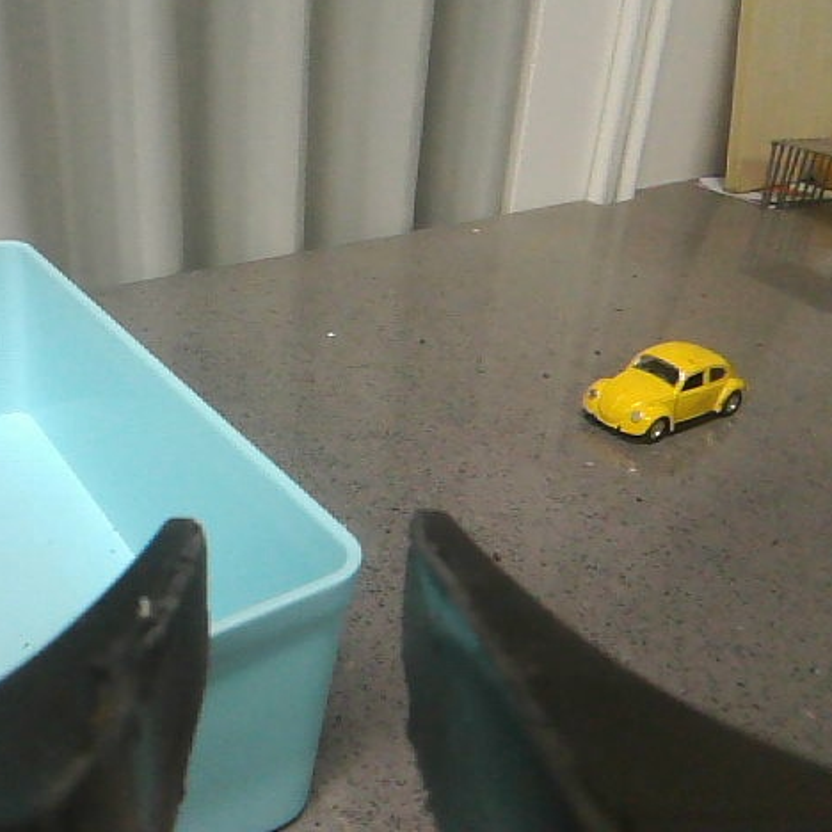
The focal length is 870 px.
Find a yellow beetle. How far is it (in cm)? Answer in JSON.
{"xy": [672, 383], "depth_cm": 51.5}
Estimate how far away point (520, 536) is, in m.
0.426
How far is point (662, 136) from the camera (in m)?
1.015
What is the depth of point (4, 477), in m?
0.434
